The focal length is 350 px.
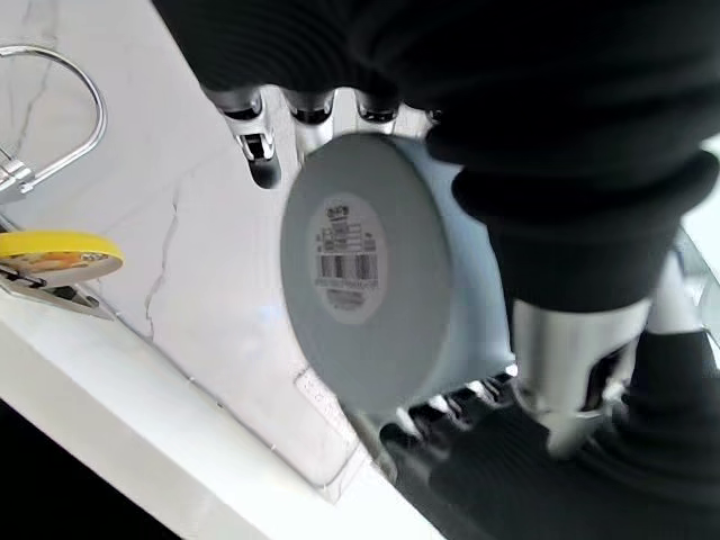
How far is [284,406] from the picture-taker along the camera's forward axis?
818 mm

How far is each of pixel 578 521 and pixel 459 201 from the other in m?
0.102

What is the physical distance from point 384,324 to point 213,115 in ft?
2.296

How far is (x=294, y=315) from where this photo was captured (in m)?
0.150

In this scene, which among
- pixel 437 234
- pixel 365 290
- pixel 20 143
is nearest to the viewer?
pixel 437 234

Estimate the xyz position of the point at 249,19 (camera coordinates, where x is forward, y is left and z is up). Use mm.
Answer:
(63, 21, 49)

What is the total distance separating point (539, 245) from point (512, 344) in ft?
0.112

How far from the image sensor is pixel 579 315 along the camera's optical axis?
0.210 ft

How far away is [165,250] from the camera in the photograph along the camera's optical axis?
0.684 m

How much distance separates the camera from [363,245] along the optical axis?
0.112 meters

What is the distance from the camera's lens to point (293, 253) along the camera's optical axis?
0.143 meters

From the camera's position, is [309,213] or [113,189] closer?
[309,213]

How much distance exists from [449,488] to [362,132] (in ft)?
0.385

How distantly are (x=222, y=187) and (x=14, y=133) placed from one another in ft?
1.032

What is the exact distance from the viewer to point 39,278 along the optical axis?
380mm

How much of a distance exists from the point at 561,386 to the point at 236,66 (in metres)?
0.100

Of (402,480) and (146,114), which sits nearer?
(402,480)

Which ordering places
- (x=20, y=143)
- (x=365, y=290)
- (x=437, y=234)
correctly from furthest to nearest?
(x=20, y=143), (x=365, y=290), (x=437, y=234)

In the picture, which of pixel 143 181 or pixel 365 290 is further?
pixel 143 181

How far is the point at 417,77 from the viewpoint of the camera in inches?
2.10

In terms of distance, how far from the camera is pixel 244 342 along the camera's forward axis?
2.569ft

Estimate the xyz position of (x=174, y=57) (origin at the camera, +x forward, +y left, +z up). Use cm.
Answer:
(61.5, 33.6, 40.9)

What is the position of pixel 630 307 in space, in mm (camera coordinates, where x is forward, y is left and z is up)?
(62, -46, -3)
